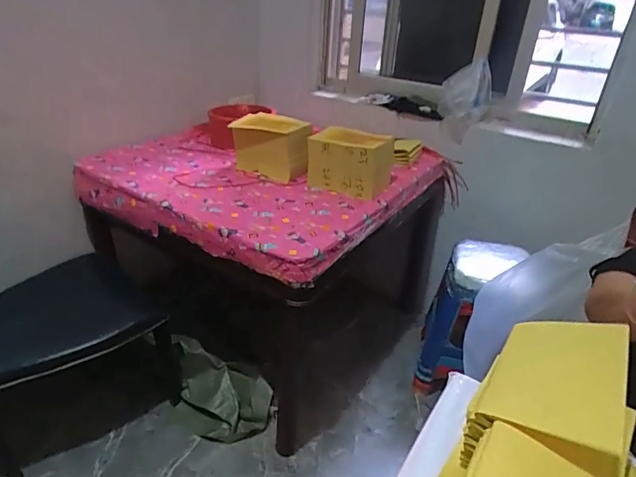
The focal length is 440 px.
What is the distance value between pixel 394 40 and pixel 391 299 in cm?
151.7

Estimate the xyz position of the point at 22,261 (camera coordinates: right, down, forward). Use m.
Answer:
(-1.152, 0.088, 1.709)

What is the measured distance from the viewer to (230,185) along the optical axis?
1.47 meters

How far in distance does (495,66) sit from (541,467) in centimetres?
178.3

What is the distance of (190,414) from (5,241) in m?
0.97

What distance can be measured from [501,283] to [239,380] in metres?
0.99

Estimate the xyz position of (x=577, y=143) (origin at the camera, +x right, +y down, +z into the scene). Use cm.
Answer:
(99.5, -36.5, 168.0)

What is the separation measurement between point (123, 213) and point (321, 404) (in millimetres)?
1213

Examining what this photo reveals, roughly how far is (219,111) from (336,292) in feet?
3.20

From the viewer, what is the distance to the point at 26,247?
66.29 inches

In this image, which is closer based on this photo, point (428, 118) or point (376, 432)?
point (376, 432)

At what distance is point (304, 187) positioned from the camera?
149.6 cm

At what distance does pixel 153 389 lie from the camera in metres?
1.71

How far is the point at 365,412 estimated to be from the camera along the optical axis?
5.487 feet

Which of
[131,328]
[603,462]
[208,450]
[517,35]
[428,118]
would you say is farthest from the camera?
[428,118]

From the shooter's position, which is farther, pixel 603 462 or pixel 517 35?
pixel 517 35

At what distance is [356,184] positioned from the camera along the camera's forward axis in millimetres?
1448

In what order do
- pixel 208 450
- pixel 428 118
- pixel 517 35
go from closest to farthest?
pixel 208 450, pixel 517 35, pixel 428 118

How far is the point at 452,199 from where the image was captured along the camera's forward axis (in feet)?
6.52

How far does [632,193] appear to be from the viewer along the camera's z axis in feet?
5.96

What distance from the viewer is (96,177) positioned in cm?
146.5

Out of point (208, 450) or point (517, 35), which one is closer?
point (208, 450)

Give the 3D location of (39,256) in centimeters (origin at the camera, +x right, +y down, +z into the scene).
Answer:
(-108.1, 6.8, 169.8)
